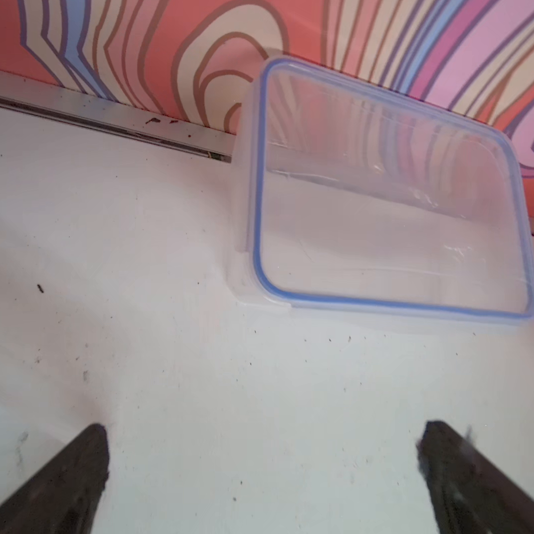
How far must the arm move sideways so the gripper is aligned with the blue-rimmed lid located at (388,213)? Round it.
Should be 13 centimeters right.

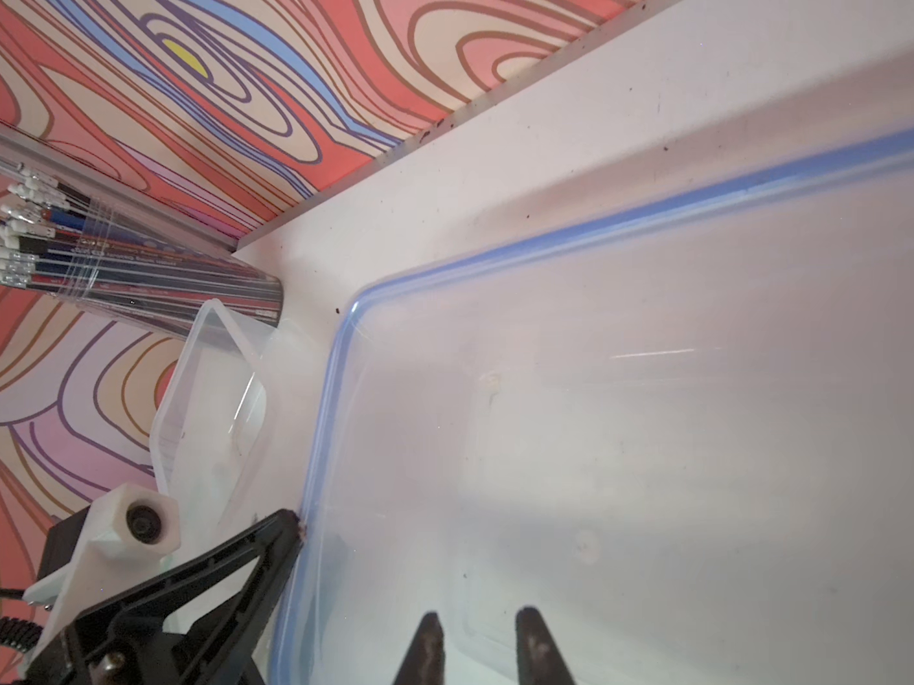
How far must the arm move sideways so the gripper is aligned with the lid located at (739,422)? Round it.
Should be 9 centimeters right.

